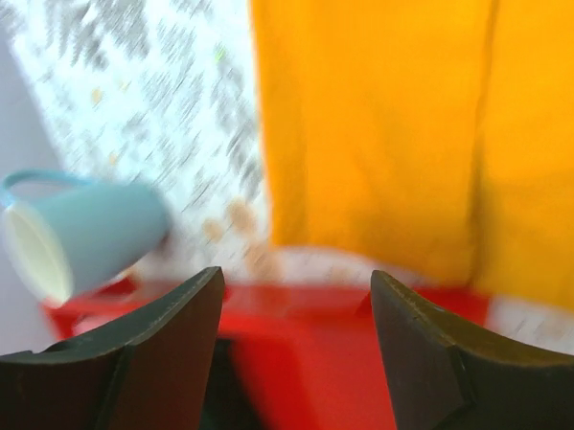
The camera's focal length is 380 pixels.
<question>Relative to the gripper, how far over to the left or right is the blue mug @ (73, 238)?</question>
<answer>Left by 0.162 m</answer>
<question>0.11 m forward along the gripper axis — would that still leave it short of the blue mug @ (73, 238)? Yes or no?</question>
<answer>No</answer>
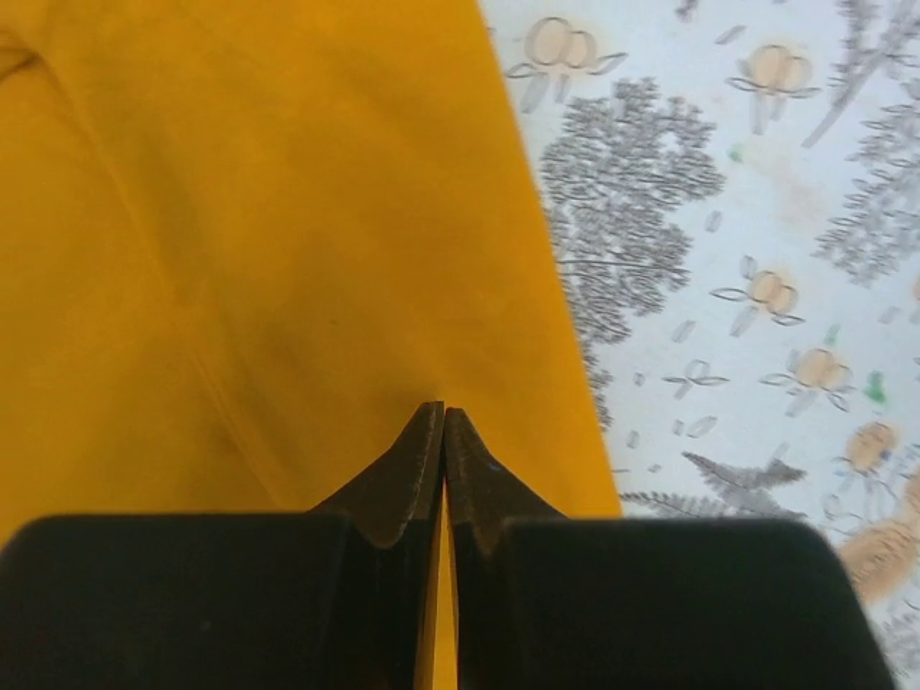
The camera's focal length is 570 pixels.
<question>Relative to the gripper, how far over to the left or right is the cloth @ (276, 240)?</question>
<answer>Left by 0.041 m</answer>
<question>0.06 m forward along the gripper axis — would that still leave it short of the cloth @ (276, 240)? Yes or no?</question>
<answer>No</answer>
